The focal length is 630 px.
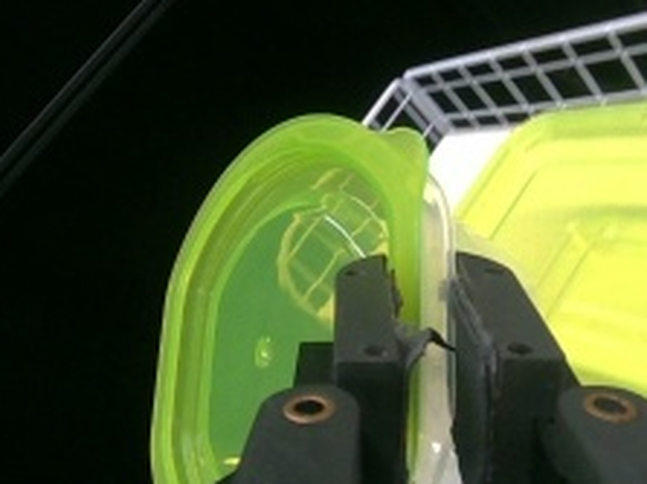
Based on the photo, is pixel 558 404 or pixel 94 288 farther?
pixel 94 288

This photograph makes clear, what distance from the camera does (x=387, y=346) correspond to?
82 millimetres

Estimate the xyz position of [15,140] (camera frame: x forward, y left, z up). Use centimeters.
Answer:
(105.2, 49.1, 16.2)

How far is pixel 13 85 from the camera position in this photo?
106.0cm

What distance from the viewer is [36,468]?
111.3 cm

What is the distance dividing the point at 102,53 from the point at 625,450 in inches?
45.89

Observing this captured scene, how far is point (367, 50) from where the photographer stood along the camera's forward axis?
1318 mm

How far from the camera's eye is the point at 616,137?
22.8 centimetres

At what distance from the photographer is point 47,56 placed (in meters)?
1.078

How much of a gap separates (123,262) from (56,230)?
121 millimetres

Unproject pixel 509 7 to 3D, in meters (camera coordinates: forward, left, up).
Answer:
(1.474, -0.437, 0.550)

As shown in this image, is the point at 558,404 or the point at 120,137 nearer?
the point at 558,404

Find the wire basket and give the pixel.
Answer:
(564,62)

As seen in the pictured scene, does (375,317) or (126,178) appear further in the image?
(126,178)

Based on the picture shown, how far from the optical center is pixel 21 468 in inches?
43.38

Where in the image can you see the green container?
(288, 317)

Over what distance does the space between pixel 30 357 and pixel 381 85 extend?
85.1cm

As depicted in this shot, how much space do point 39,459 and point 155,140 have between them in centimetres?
59.5

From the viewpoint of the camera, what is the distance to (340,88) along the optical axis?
1301 mm
